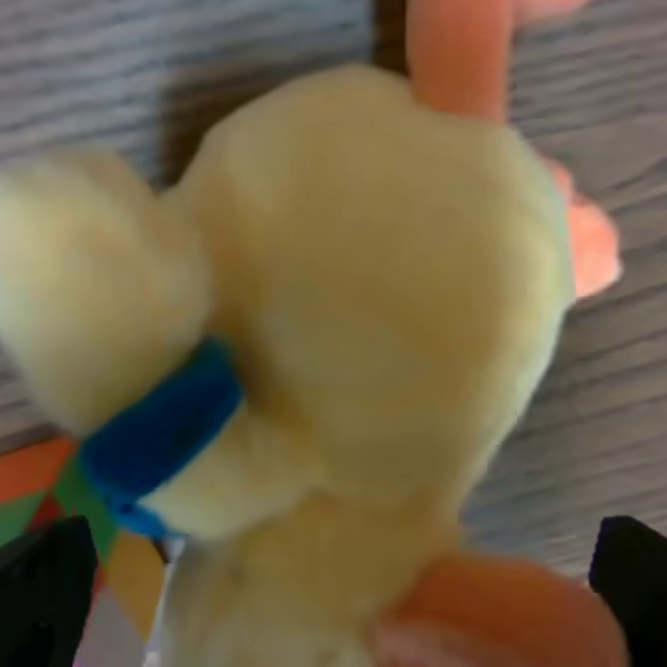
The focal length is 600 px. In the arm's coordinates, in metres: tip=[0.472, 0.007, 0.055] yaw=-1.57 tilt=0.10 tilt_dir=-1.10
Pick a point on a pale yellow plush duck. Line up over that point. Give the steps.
Pale yellow plush duck: pixel (358, 299)
Spot straight below the gripper: (332, 551)
Error right in the image ≈ 0.006 m
Error up in the image ≈ 0.036 m
Image right, in the arm's axes = (cos(yaw), sin(yaw)) = (cos(-1.57), sin(-1.57)) = (0.001, -1.000)
Image up, in the arm's axes = (-sin(yaw), cos(yaw)) = (1.000, 0.001)
Move = error right · image right + error up · image up = 0.006 · (0.001, -1.000) + 0.036 · (1.000, 0.001) = (0.036, -0.006) m
Goal = tip + move = (0.472, 0.007) + (0.036, -0.006) = (0.508, 0.001) m
Distance to move = √(0.036² + (-0.006)²) = 0.036 m
Already lined up (within 0.02 m)? 0.036 ≥ 0.02, so no
